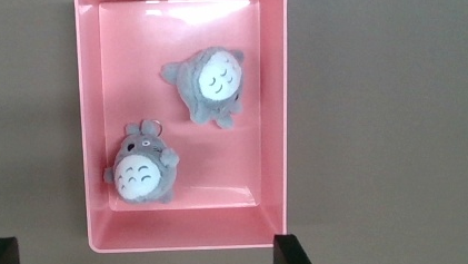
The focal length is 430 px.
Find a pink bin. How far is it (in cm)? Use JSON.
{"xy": [136, 28], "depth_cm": 59.0}
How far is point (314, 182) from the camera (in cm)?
61.8
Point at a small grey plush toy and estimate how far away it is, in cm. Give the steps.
Location: (143, 173)
Edge pixels: (135, 202), (149, 120)
Span in pixels = sqrt((149 - 135)**2 + (202 - 120)**2) = 83 px
True span ~ 11.1 cm
Depth = focal length * true span / span in pixels = 430 * 11.1 / 83 = 57.5 cm
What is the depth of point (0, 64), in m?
0.595
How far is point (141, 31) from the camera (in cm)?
59.0
